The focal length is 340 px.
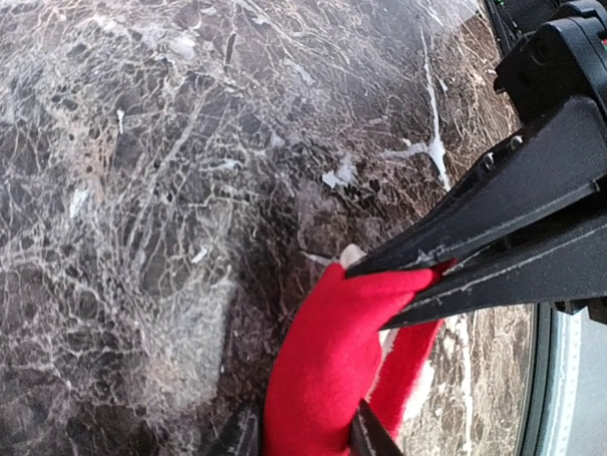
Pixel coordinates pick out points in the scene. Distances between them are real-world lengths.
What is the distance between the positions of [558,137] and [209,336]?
0.11 metres

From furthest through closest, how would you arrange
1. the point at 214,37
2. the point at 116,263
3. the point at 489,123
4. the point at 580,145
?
the point at 489,123
the point at 214,37
the point at 116,263
the point at 580,145

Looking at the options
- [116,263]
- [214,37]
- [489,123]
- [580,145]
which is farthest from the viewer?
[489,123]

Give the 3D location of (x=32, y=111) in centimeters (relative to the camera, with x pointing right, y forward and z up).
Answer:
(-8.5, 7.9, 3.7)

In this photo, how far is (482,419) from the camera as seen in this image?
150 mm

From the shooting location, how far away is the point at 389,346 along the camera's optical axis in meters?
0.11

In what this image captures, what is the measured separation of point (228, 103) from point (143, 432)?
0.363 feet

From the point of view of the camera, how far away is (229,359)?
0.10 meters

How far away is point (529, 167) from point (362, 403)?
0.07 meters

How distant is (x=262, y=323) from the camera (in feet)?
0.34

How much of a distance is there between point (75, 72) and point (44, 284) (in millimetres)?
69

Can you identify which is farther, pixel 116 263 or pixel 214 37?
pixel 214 37

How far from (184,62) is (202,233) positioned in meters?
0.06

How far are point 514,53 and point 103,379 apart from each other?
15.7 centimetres

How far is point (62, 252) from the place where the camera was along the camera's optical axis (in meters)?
0.08

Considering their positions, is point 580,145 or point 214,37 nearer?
point 580,145

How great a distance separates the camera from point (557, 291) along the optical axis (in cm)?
7.1

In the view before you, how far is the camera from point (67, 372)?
72mm

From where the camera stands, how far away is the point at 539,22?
0.28m

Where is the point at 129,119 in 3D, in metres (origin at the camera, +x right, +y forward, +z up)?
(-0.055, 0.096, 0.035)

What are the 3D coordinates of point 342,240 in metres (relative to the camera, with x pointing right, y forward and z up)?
(0.014, 0.126, -0.005)

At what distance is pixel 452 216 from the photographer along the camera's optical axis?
0.08 metres

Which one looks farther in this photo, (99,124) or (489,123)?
(489,123)
